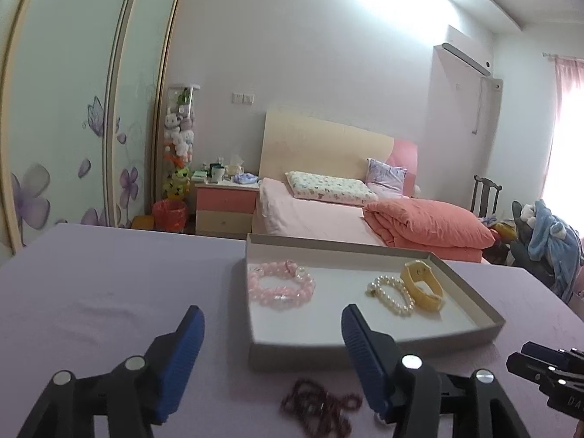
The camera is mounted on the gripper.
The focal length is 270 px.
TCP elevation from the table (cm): 9.6
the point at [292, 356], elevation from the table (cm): 2.2
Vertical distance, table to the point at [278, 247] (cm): 1.9
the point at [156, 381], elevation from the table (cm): 11.2
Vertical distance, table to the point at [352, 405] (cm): 0.0
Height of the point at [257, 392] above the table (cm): 0.0
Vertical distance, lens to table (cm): 18.2
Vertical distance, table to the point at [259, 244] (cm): 2.1
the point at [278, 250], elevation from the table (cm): 1.7
